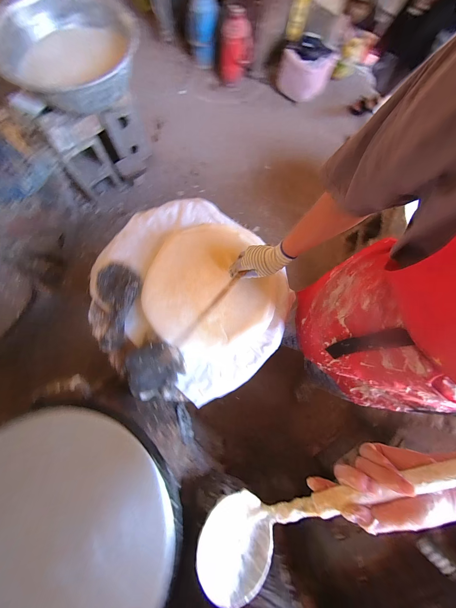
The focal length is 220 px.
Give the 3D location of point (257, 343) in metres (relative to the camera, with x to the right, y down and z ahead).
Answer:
(0.080, 0.107, 0.642)

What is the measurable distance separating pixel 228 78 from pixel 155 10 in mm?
635

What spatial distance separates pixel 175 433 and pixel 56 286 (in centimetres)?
105.5

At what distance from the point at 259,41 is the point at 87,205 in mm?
1526

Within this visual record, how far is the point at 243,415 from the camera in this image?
3.817 feet

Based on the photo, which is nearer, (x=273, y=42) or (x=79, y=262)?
(x=79, y=262)

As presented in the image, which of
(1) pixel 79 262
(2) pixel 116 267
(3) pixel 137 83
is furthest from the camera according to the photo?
(3) pixel 137 83

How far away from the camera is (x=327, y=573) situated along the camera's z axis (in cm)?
62.2

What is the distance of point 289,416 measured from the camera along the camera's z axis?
1193 millimetres

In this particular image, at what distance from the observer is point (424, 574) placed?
53.0 centimetres

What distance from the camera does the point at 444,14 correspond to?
3.324 ft

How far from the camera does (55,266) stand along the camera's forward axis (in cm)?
114.8

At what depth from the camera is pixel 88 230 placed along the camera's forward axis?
4.035ft

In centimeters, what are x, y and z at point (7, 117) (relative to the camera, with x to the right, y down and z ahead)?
(-77.9, -66.1, 71.4)

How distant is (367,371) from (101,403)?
0.54 m

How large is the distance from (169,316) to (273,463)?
89.4cm

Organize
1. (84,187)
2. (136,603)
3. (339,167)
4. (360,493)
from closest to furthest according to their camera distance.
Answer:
(360,493) < (339,167) < (136,603) < (84,187)

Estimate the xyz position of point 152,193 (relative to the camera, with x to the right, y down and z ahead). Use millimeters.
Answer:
(-474, -686, 1325)

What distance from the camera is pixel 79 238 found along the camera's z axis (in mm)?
1204

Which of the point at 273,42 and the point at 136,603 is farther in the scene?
the point at 273,42

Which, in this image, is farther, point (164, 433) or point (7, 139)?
point (7, 139)

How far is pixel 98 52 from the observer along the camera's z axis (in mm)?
889

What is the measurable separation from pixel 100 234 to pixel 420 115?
1473 mm
